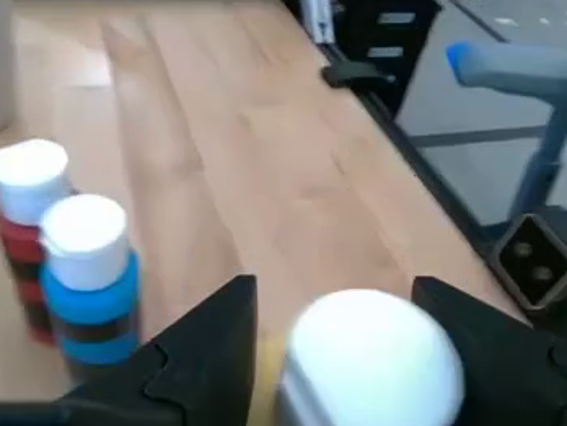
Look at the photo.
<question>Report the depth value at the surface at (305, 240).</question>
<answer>That's 32cm.</answer>
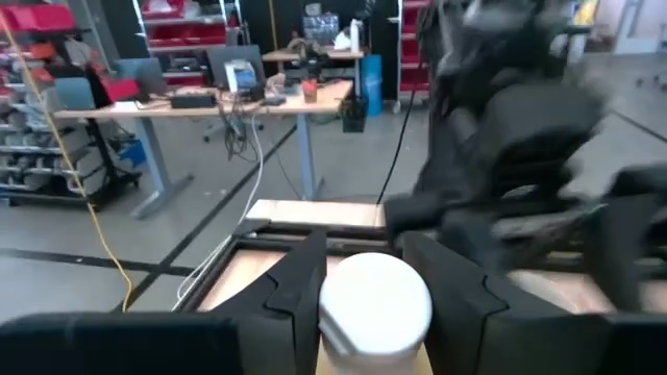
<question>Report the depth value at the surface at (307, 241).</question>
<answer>That's 10cm.</answer>
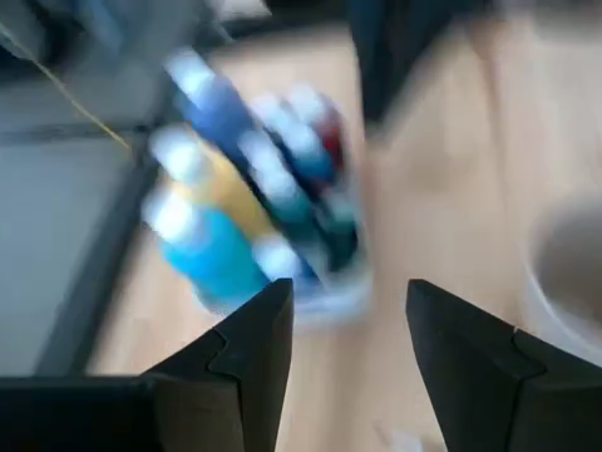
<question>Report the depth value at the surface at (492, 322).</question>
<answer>That's 8cm.</answer>
